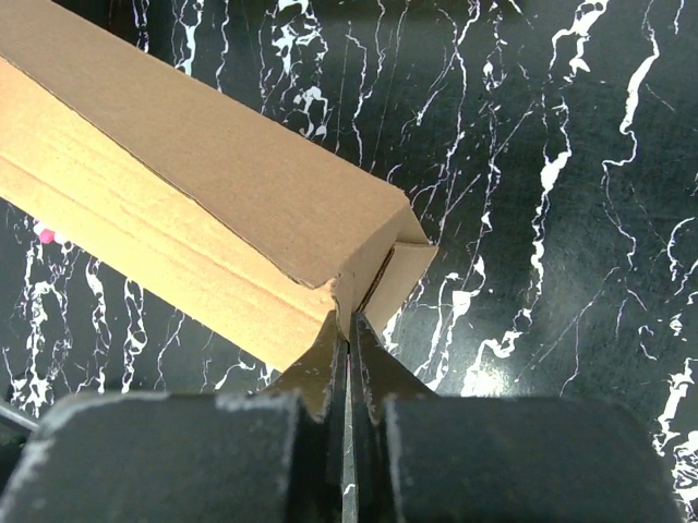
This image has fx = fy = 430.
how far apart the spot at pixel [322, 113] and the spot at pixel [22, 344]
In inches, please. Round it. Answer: 17 in
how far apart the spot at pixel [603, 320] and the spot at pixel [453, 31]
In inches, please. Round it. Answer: 9 in
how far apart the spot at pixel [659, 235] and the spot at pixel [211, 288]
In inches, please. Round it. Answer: 11 in
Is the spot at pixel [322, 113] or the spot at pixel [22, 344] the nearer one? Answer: The spot at pixel [322, 113]
